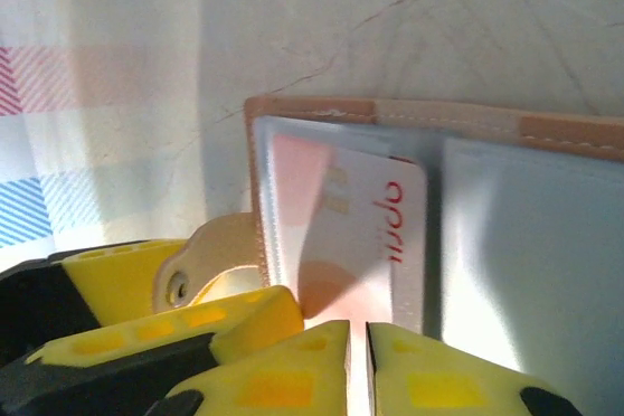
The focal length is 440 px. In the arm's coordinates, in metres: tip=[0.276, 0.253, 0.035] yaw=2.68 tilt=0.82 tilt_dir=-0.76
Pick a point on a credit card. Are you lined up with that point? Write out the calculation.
Credit card: pixel (352, 233)
Spot straight below the gripper: (405, 316)
Gap right in the picture ≈ -0.015 m
Gap up in the picture ≈ 0.018 m
Picture right, in the arm's axes = (cos(yaw), sin(yaw)) = (cos(2.68), sin(2.68)) = (-0.895, 0.445)
Picture up, in the arm's axes = (-sin(yaw), cos(yaw)) = (-0.445, -0.895)
Move = gap right × picture right + gap up × picture up = -0.015 × (-0.895, 0.445) + 0.018 × (-0.445, -0.895) = (0.005, -0.023) m
Target = tip + move = (0.276, 0.253) + (0.005, -0.023) = (0.281, 0.230) m
Distance to move = √(0.005² + (-0.023)²) = 0.024 m
Lined up (within 0.02 m)? 0.024 ≥ 0.02, so no
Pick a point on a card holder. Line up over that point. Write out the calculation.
Card holder: pixel (582, 138)
Spot straight below the gripper: (405, 316)
Gap right in the picture ≈ 0.032 m
Gap up in the picture ≈ 0.045 m
Picture right, in the arm's axes = (cos(yaw), sin(yaw)) = (cos(2.68), sin(2.68)) = (-0.895, 0.445)
Picture up, in the arm's axes = (-sin(yaw), cos(yaw)) = (-0.445, -0.895)
Move = gap right × picture right + gap up × picture up = 0.032 × (-0.895, 0.445) + 0.045 × (-0.445, -0.895) = (-0.049, -0.026) m
Target = tip + move = (0.276, 0.253) + (-0.049, -0.026) = (0.227, 0.227) m
Distance to move = √((-0.049)² + (-0.026)²) = 0.055 m
Lined up before moving (within 0.02 m)? 0.055 ≥ 0.02, so no
